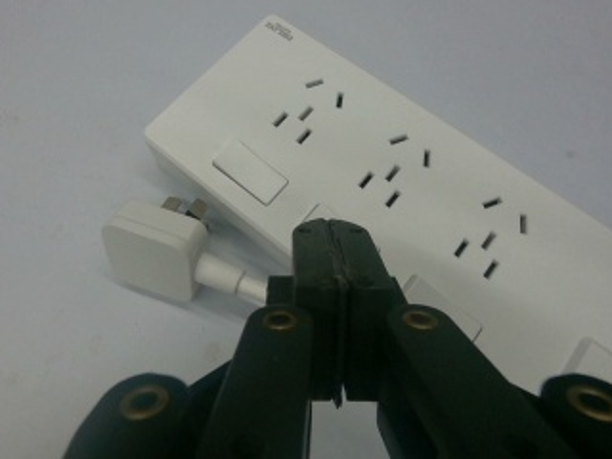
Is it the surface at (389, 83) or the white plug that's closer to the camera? Of the surface at (389, 83) and the white plug, the lower depth value goes to the white plug.
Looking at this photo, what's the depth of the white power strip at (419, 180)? The distance from the camera to the white power strip at (419, 180) is 165mm.
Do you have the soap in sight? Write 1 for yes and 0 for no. 0
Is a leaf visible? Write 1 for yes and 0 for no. 0
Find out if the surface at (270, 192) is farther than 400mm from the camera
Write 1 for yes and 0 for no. 0
